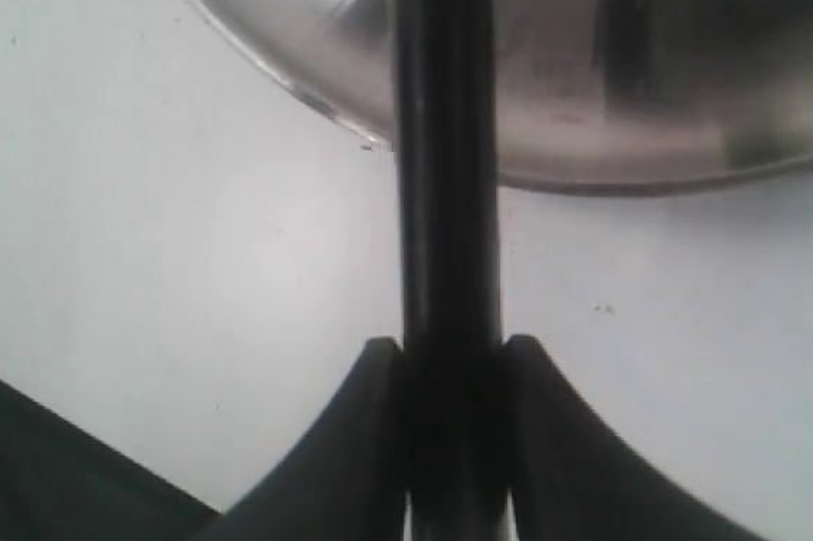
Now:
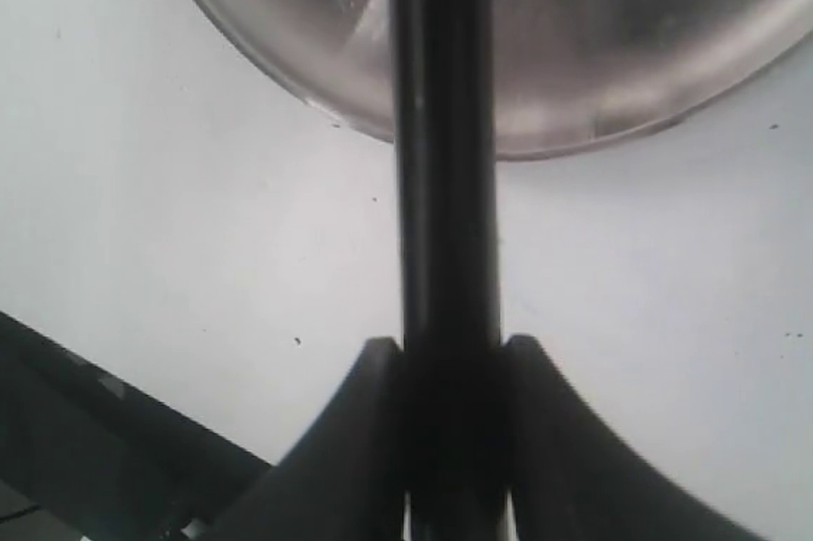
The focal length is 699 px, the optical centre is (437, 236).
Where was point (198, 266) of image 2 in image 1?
[203, 325]
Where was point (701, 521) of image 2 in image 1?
on the gripper
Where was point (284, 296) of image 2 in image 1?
[311, 364]
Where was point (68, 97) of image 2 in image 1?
[29, 119]
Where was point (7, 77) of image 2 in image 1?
out of view
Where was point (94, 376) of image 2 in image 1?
[102, 450]
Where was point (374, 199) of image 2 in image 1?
hidden
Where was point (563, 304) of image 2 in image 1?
[703, 385]
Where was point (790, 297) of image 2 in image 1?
out of view
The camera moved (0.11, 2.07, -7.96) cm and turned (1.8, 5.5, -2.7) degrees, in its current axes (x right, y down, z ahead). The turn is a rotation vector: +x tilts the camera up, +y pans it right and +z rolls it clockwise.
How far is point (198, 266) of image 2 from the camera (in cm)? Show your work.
Match in image 1: (203, 325)
Lens distortion: small
Without the rotation = (203, 325) rotated by (-1.8, -5.5, 2.7) degrees = (120, 338)
Shift in x = 120 - 198 = -78 px
Pixels from centre = 120 - 437 = -317 px
Depth = (focal length * move right - pixels from centre * move ahead) / shift = (699 * 0.11 - (-317) * (-7.96)) / (-78) = (76.89 - 2523.32) / (-78) = -2446.43 / (-78) = 31.4 cm
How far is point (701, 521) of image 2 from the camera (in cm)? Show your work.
Match in image 1: it moves with the camera, so can't triangulate
Depth by eye ≈ 6.7 cm
